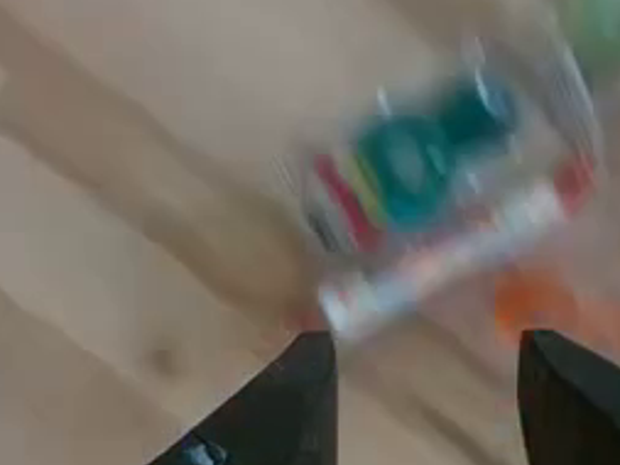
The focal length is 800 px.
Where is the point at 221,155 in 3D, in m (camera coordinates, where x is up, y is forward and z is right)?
(0.019, 0.202, -0.021)

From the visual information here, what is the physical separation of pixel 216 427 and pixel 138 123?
0.451 ft

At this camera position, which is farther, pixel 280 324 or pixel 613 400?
pixel 280 324

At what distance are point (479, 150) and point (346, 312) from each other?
52 millimetres

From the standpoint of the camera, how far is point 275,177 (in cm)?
20.1

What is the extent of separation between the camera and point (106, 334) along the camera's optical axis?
207 mm

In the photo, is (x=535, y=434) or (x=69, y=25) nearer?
(x=535, y=434)

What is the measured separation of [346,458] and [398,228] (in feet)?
0.202

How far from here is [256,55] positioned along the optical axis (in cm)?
19.9

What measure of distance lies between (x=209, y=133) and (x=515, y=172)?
7.6 cm

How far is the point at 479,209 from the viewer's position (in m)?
0.194

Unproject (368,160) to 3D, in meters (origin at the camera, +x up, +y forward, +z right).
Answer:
(0.018, 0.197, 0.015)

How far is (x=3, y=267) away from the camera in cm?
20.5

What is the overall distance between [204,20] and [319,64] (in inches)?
1.19

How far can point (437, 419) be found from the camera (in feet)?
0.669

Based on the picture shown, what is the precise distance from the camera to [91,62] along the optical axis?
202 mm

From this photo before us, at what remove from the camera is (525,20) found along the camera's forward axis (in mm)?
194

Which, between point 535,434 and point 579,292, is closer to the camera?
point 535,434

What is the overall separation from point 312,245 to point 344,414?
0.146ft

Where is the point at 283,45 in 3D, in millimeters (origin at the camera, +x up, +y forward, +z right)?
(46, 199, -6)

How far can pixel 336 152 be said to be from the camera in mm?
199
